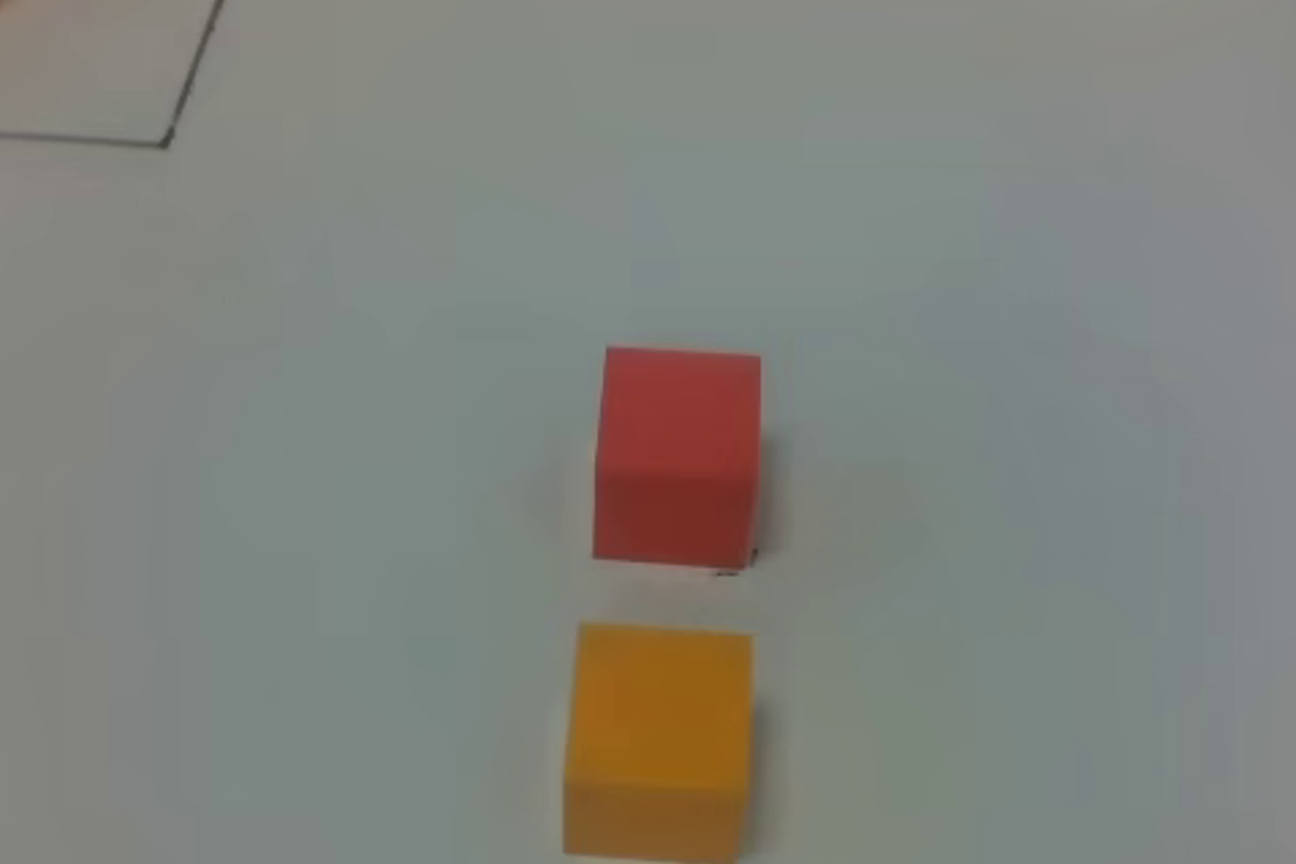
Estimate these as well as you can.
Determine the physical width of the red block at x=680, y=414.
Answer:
4.0 centimeters
